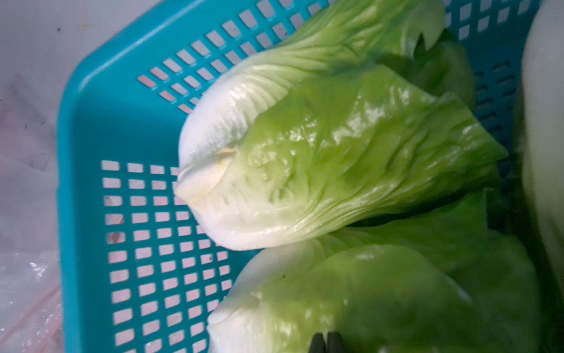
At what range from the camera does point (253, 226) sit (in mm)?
132

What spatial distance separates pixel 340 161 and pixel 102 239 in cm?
14.6

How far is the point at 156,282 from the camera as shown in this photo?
17.8cm

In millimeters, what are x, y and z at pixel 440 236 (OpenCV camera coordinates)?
(61, 21, 93)

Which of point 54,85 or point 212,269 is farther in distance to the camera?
point 54,85

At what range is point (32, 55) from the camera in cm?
47.3

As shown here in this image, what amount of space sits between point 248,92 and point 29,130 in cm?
47.0

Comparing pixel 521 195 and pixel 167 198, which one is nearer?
pixel 521 195

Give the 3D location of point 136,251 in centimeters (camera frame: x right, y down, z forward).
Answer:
(-8.7, 4.3, 17.6)

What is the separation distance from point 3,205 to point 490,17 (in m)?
0.622

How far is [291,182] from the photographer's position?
111 mm

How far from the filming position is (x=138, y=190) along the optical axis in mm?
188

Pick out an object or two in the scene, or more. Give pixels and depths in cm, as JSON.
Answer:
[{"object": "teal basket", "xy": [100, 192], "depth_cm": 17.4}]

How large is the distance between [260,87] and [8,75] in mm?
573

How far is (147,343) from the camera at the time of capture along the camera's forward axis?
164 millimetres

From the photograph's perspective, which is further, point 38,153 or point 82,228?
point 38,153

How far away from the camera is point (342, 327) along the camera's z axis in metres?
0.083

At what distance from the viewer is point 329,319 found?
8.6 cm
